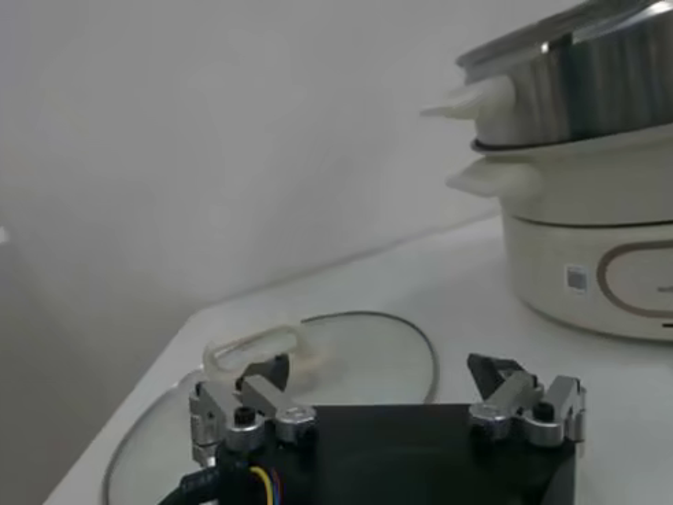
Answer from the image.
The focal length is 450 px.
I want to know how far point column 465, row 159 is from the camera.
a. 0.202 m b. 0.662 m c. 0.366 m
b
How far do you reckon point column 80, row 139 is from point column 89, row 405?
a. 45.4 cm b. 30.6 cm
a
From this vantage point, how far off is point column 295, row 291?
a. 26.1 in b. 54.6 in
a
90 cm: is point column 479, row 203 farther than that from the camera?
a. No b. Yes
a
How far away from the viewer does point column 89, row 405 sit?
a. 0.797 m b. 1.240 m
a
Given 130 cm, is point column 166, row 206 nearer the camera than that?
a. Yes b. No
a
